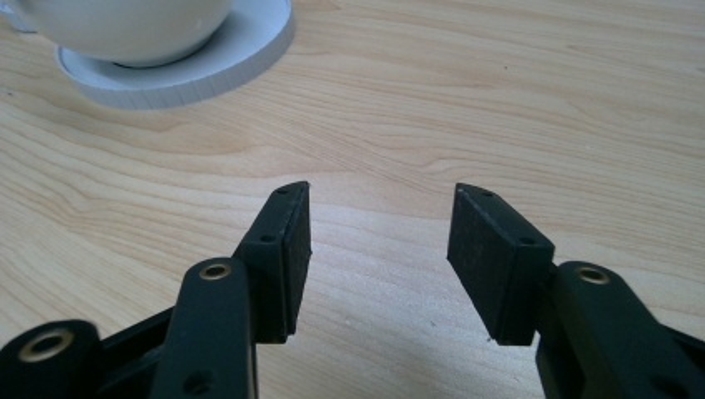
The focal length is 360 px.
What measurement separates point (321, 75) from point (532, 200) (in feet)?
0.493

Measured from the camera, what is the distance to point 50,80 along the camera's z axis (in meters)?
0.254

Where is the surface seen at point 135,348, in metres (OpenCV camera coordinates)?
(-0.038, 0.027, 0.064)

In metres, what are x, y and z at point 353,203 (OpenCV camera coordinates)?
(0.001, 0.002, 0.176)

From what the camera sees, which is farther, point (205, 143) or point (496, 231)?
point (205, 143)

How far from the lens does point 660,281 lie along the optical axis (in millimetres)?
146

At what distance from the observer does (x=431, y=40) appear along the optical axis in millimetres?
258

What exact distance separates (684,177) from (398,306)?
0.157 meters

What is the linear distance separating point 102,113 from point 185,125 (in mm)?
60

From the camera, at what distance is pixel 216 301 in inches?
2.40

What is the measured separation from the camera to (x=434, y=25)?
0.270 m

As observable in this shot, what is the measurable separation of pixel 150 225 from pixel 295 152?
0.265 ft

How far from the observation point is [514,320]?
7.7 centimetres

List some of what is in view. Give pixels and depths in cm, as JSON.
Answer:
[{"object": "bowl", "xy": [125, 25], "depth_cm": 18.6}]

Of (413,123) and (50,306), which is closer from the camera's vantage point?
(50,306)

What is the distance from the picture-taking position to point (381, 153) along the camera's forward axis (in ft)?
0.638

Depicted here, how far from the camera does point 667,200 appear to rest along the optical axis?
0.552 ft

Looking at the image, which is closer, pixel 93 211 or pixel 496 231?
pixel 496 231
